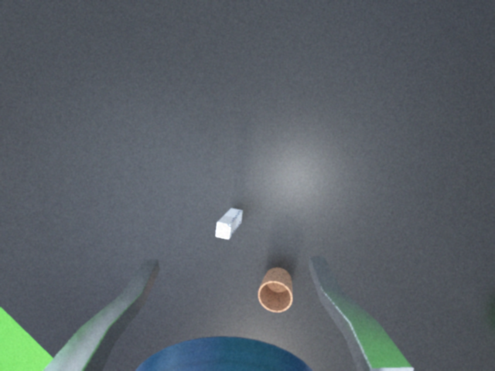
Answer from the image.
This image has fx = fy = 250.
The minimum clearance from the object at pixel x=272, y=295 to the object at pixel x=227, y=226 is 74 millimetres.
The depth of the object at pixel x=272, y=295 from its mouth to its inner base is 36 millimetres.
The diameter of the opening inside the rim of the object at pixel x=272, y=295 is 39 millimetres.
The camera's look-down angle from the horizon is 73 degrees.
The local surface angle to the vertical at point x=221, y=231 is 90 degrees.
